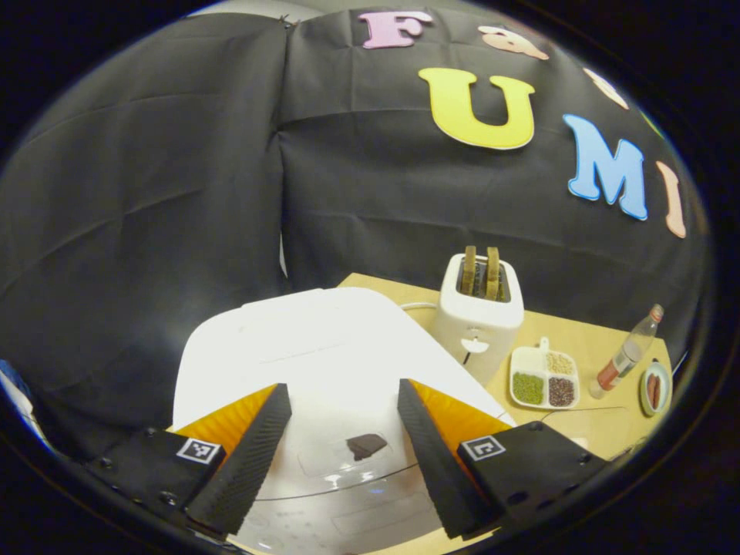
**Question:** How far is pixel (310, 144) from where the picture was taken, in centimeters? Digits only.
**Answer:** 59.4

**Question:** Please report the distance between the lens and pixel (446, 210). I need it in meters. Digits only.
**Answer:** 0.570

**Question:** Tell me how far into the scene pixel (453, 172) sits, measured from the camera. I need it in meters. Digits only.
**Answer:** 0.513

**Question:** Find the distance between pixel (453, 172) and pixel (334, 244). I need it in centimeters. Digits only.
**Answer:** 42.3

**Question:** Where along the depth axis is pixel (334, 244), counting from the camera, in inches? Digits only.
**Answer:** 29.4

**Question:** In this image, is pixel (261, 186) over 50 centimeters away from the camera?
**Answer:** yes

